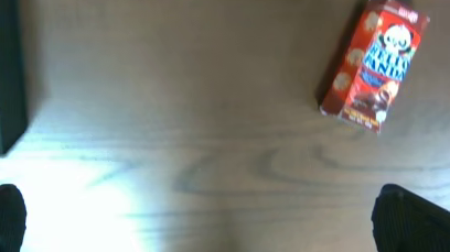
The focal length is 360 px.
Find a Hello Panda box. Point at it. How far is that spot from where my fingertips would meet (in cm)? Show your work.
Where the fingertips would meet: pixel (196, 214), depth ≈ 9.5 cm
Hello Panda box: pixel (385, 41), depth ≈ 39.0 cm
Ahead = object depth - fingertip depth = 39.0 - 9.5 = 29.5 cm
Right of the fingertips ≈ 20.6 cm
Down from the fingertips ≈ -8.1 cm
Straight-line distance = √(ahead² + right² + down²) = √(29.5² + 20.6² + (-8.1)²) = 36.9 cm
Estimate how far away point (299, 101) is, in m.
0.425
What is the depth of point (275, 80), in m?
0.415
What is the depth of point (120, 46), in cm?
37.1
